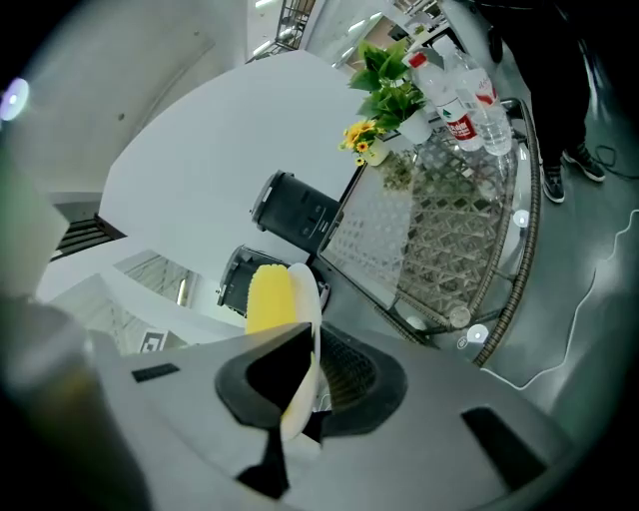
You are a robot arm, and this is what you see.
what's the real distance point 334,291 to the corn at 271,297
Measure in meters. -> 1.45
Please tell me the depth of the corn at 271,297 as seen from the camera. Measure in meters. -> 0.14
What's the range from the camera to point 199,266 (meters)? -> 1.73
